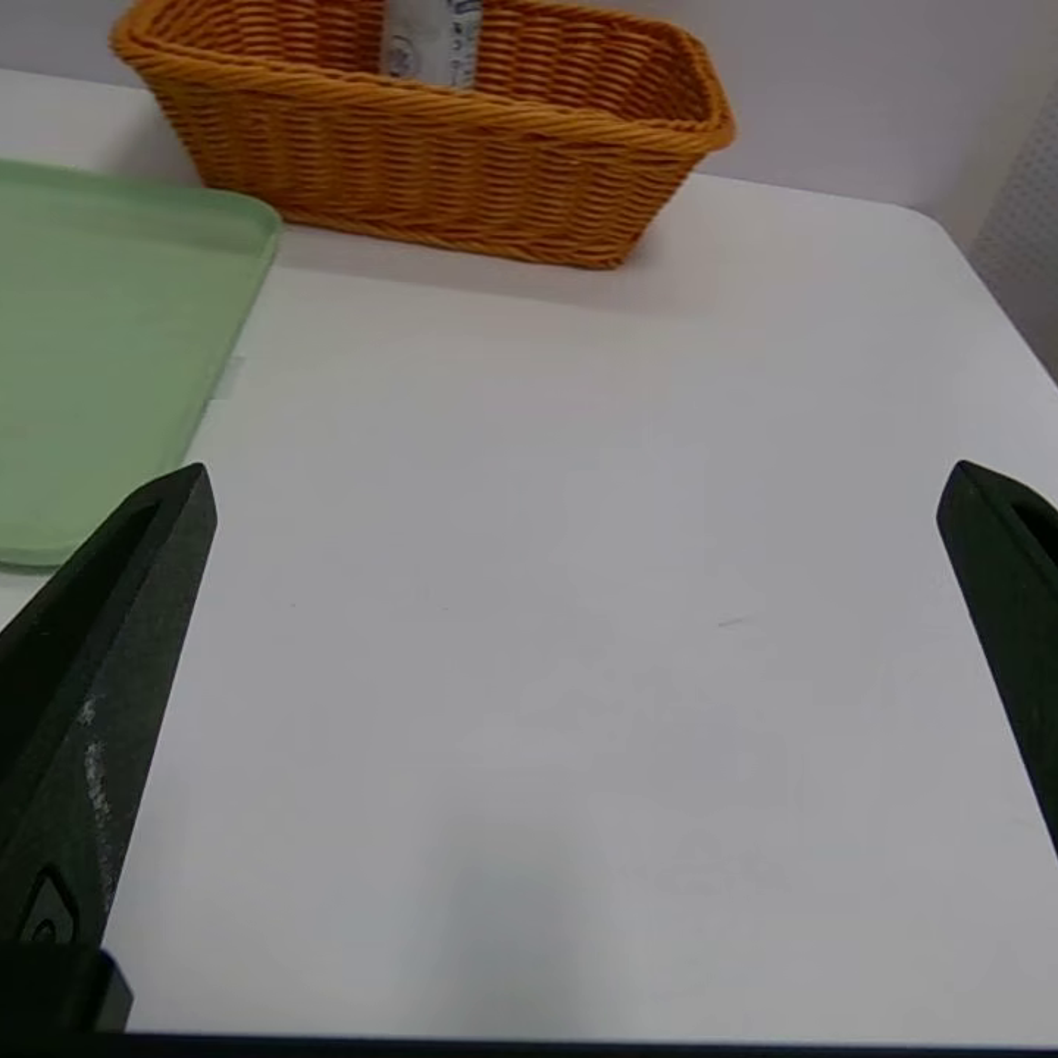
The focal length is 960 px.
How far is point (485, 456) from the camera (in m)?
0.372
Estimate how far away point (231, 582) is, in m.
0.304
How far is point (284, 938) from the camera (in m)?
0.223
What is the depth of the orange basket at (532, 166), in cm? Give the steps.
Actual span ≈ 25.5 cm
Opposite edges: (134, 68), (703, 155)
Apparent span = √((703 - 134)² + (155 - 68)²) = 576 px
Distance from the camera = focal length · actual span / apparent span = 960 · 25.5 / 576 = 42.5 cm
